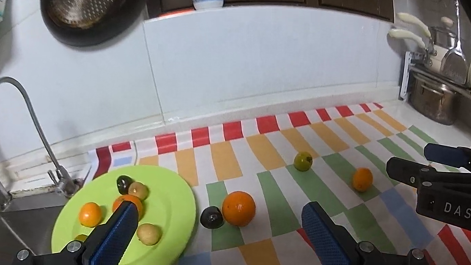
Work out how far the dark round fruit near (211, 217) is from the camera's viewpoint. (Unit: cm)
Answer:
~22.9 centimetres
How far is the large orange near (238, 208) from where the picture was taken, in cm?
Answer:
~22.3 centimetres
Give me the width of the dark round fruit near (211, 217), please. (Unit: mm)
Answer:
~27 millimetres
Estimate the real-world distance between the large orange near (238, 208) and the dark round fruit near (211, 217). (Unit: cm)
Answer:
~3.4 centimetres
